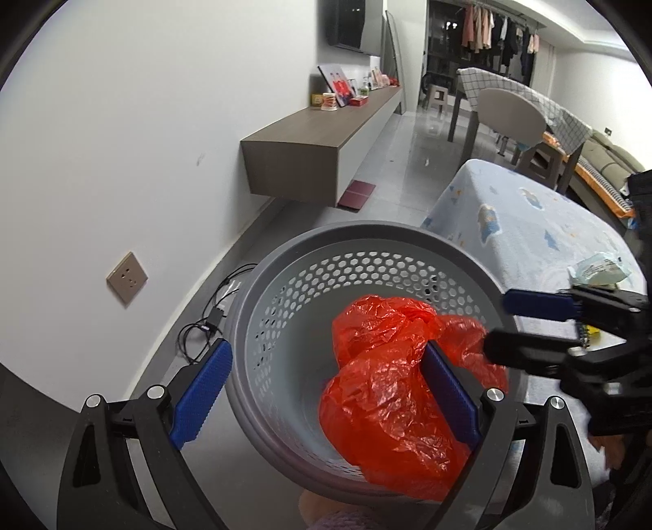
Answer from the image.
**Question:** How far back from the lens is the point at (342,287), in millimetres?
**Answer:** Close to 319 millimetres.

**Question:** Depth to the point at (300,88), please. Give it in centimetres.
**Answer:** The point at (300,88) sits about 87.4 centimetres away.

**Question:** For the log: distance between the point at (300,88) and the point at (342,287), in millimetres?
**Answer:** Looks like 1006 millimetres.

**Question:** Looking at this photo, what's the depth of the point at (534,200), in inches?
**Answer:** Somewhere near 15.6 inches.

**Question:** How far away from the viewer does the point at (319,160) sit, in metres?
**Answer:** Depth: 0.660 metres.

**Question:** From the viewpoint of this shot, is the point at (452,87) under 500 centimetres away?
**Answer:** yep

